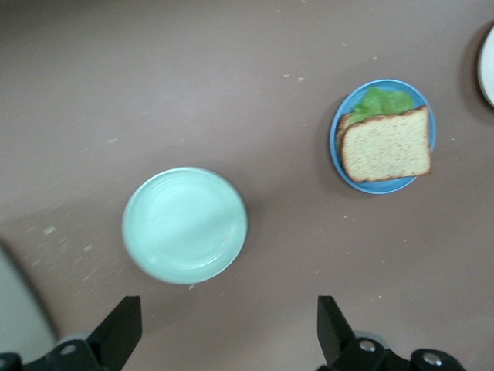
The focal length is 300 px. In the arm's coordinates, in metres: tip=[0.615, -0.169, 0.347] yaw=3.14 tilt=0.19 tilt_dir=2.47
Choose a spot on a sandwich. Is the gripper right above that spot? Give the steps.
Sandwich: pixel (386, 144)
Going straight down, the gripper lands at: (212, 185)
Offset right in the picture ≈ 0.289 m
Offset up in the picture ≈ 0.060 m
Picture right, in the arm's axes = (cos(yaw), sin(yaw)) = (cos(3.14), sin(3.14)) = (-1.000, 0.002)
Picture up, in the arm's axes = (-sin(yaw), cos(yaw)) = (-0.002, -1.000)
Move = offset right × picture right + offset up × picture up = 0.289 × (-1.000, 0.002) + 0.060 × (-0.002, -1.000) = (-0.289, -0.059) m
Goal = tip + move = (0.615, -0.169) + (-0.289, -0.059) = (0.326, -0.228) m
Distance to move = √((-0.289)² + (-0.059)²) = 0.295 m
Lined up (within 0.02 m)? 0.295 ≥ 0.02, so no
